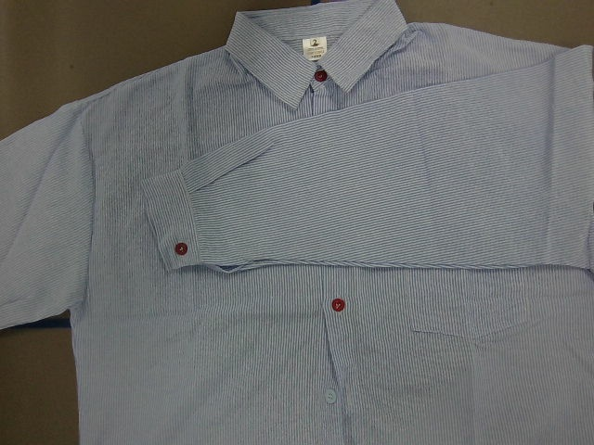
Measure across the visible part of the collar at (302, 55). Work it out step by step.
Real size ≈ 15.8 cm
Edges: (238, 62), (389, 46)
Size in pixels = √((389 - 238)² + (62 - 46)²) = 152 px
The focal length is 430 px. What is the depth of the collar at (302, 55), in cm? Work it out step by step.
Distance from the camera = focal length · real size / size in pixels = 430 · 15.8 / 152 = 44.7 cm
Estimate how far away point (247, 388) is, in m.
0.431
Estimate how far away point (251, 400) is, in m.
0.430
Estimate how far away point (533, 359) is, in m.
0.412
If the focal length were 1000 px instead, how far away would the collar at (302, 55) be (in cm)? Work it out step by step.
Distance from the camera = focal length · real size / size in pixels = 1000 · 15.8 / 152 = 103.9 cm
